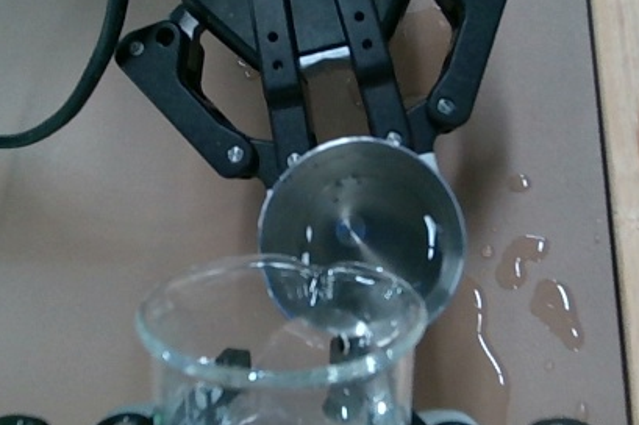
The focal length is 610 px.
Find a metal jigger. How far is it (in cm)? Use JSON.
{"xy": [360, 199], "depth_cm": 15.7}
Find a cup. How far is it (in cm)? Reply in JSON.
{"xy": [285, 358], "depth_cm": 14.2}
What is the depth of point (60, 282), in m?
0.353
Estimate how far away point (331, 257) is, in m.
0.160
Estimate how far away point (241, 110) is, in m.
0.342
